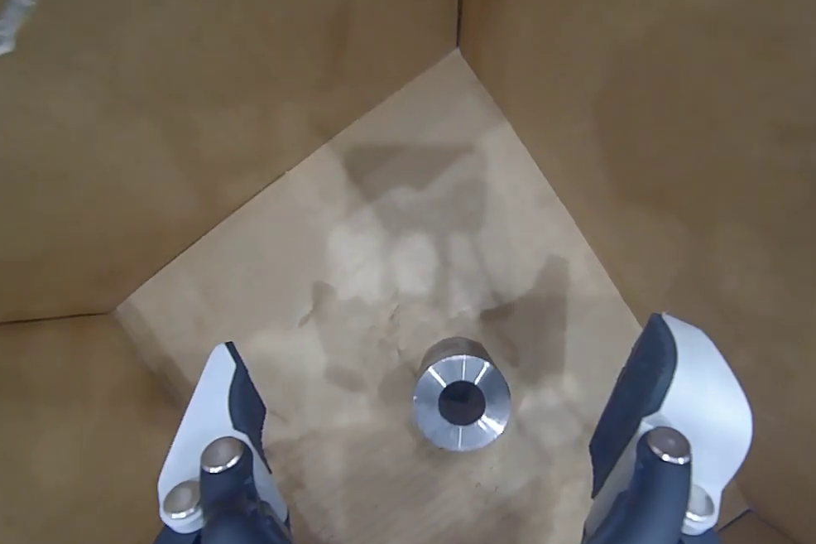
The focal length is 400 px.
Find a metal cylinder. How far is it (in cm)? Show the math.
Pixel: (461, 401)
Edges: (413, 394), (509, 394)
Apparent span = 509 - 413 = 96 px
Real span ≈ 3.7 cm
Depth = focal length * real span / apparent span = 400 * 3.7 / 96 = 15.4 cm
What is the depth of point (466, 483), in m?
0.209
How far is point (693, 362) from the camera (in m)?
0.085
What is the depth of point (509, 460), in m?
0.208
